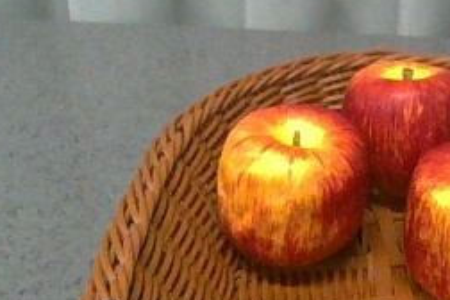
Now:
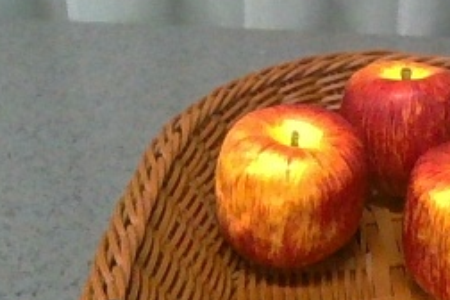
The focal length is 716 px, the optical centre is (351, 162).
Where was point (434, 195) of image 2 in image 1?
[436, 195]
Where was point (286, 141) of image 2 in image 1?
[288, 141]
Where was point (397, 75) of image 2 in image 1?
[398, 76]
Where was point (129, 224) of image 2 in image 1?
[132, 223]
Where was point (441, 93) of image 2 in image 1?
[443, 93]
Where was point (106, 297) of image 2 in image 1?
[109, 295]
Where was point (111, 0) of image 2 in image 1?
[113, 0]
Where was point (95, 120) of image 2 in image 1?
[97, 120]
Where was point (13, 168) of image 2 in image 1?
[15, 167]
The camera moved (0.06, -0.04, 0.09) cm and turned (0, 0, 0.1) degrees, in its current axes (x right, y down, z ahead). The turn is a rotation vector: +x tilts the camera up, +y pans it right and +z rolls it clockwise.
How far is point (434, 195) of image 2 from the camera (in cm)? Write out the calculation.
Match in image 1: (436, 195)
Lens distortion: small
Without the rotation = (436, 195) rotated by (0, 0, -0.1) degrees = (436, 195)
Disparity in x = 436 − 434 = 2 px, too small to triangulate
Depth by eye ≈ 28.8 cm
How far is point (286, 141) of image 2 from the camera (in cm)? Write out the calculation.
Match in image 1: (288, 141)
Lens distortion: small
Without the rotation = (288, 141) rotated by (0, 0, -0.1) degrees = (288, 141)
Disparity in x = 288 − 286 = 2 px, too small to triangulate
Depth by eye ≈ 30.8 cm
